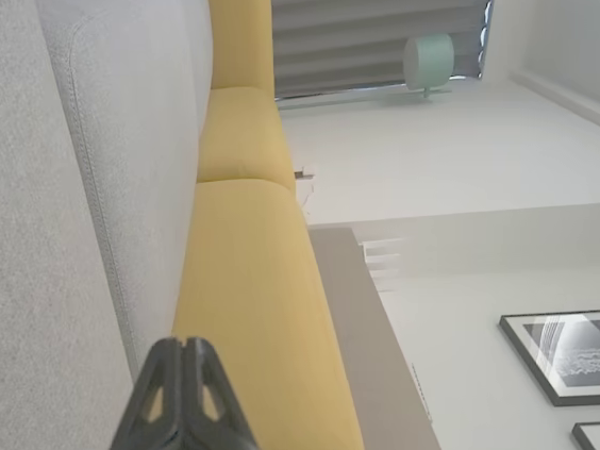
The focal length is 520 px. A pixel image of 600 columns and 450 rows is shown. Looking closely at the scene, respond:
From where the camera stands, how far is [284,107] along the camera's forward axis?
141.14 inches

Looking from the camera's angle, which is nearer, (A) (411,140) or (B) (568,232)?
(B) (568,232)

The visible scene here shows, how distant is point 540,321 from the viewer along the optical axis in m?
2.022

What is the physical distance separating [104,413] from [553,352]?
1.821 metres

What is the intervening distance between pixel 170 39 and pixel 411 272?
4.765 ft

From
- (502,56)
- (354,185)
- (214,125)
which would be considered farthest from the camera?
(502,56)

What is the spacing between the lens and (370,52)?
3.815 metres

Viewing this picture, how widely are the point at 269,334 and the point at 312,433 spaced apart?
0.242 metres

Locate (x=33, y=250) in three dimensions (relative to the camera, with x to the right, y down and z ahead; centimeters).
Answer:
(-14.7, 1.2, 26.9)

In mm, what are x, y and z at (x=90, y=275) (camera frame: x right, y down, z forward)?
(-162, 37, 385)

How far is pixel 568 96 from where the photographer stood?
3.307 metres

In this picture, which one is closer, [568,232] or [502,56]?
[568,232]

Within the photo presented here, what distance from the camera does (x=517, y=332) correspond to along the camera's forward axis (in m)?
1.954

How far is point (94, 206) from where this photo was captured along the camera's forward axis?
0.580 m

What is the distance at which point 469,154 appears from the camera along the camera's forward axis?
2733mm

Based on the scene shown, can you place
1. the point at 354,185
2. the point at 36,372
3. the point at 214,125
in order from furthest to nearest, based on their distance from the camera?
the point at 354,185
the point at 214,125
the point at 36,372

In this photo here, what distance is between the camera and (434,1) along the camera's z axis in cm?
370.9

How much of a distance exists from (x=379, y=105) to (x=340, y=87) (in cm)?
45.4

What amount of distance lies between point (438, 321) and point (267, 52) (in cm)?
164.1

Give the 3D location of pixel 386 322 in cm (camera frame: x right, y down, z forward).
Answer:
(24.7, 28.7, 157.6)

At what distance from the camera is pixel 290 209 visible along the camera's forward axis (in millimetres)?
1574

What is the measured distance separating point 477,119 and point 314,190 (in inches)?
49.45

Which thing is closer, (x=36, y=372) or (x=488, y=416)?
(x=36, y=372)
